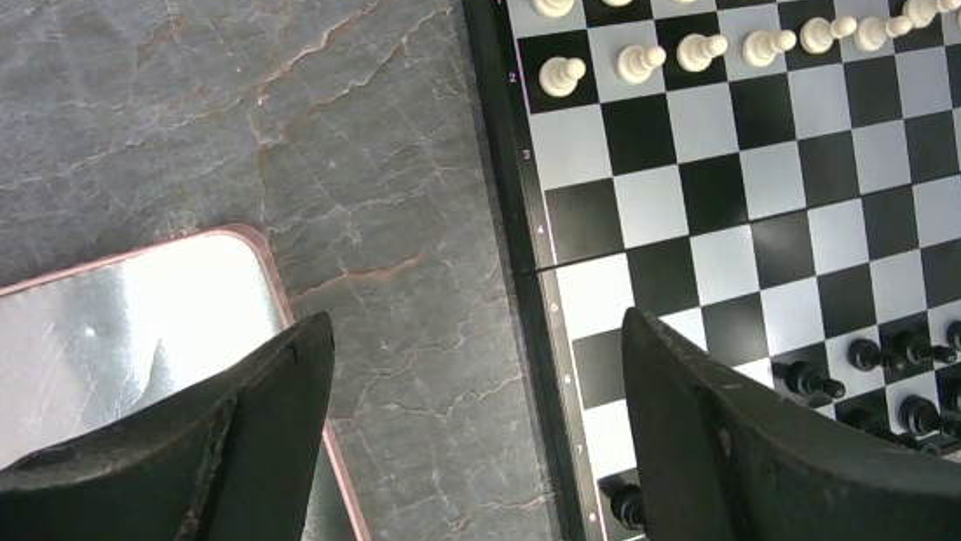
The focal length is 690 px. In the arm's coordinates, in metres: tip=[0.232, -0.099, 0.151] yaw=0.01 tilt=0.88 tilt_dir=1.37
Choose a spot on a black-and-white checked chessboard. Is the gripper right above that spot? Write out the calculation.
Black-and-white checked chessboard: at (801, 205)
Where the gripper would land: (395, 284)
Error right in the picture ≈ 0.186 m
Error up in the picture ≈ 0.034 m
Picture right, in the arm's axes = (cos(yaw), sin(yaw)) = (cos(0.01), sin(0.01)) = (1.000, 0.010)
Picture up, in the arm's axes = (-sin(yaw), cos(yaw)) = (-0.010, 1.000)
Move = error right × picture right + error up × picture up = 0.186 × (1.000, 0.010) + 0.034 × (-0.010, 1.000) = (0.186, 0.036) m
New position = tip + move = (0.232, -0.099) + (0.186, 0.036) = (0.418, -0.063) m
Length of the move = √(0.186² + 0.036²) = 0.189 m
Lined up (within 0.02 m)? 0.189 ≥ 0.02, so no
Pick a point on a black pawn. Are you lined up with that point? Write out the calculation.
Black pawn: at (806, 379)
Where the gripper would land: (395, 284)
Error right in the picture ≈ 0.187 m
Error up in the picture ≈ -0.047 m
Picture right, in the arm's axes = (cos(yaw), sin(yaw)) = (cos(0.01), sin(0.01)) = (1.000, 0.010)
Picture up, in the arm's axes = (-sin(yaw), cos(yaw)) = (-0.010, 1.000)
Move = error right × picture right + error up × picture up = 0.187 × (1.000, 0.010) + (-0.047) × (-0.010, 1.000) = (0.187, -0.045) m
New position = tip + move = (0.232, -0.099) + (0.187, -0.045) = (0.419, -0.144) m
Length of the move = √(0.187² + (-0.045)²) = 0.192 m
Lined up (within 0.02 m)? 0.192 ≥ 0.02, so no
